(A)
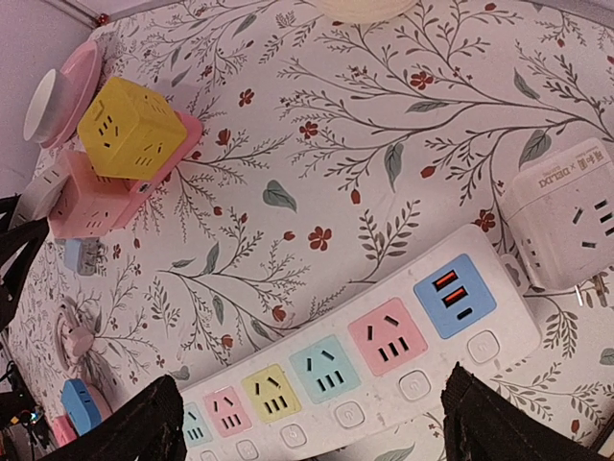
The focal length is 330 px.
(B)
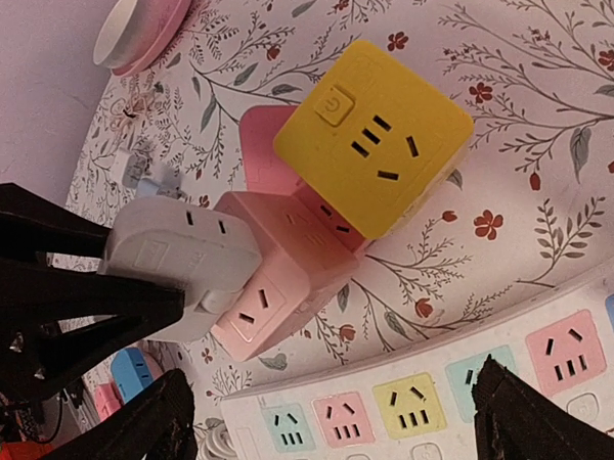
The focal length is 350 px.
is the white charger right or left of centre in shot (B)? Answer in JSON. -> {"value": "left"}
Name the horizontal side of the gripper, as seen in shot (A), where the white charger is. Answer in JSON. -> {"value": "right"}
